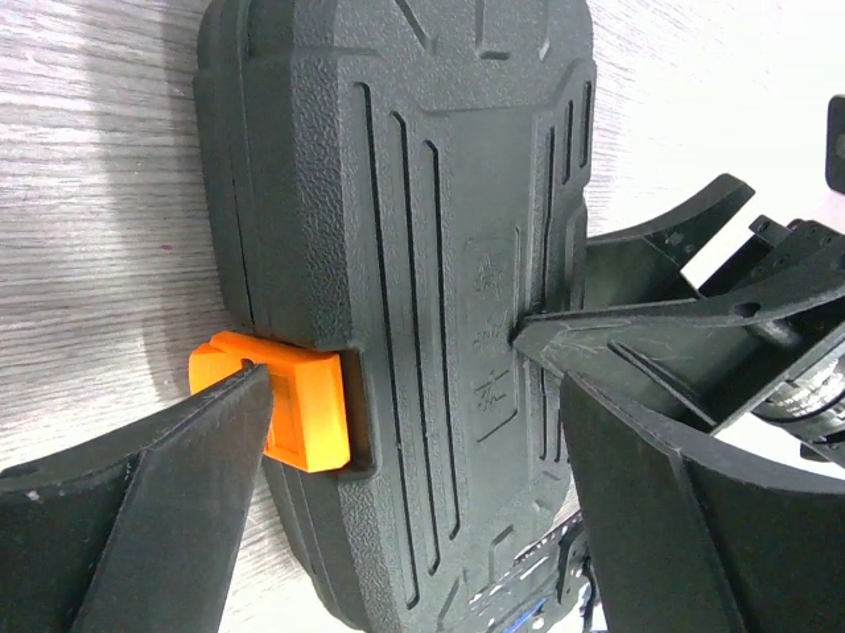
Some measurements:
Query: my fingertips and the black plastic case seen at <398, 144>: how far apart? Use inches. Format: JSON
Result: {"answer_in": 2.6}
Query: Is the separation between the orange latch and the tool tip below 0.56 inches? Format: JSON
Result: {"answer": false}
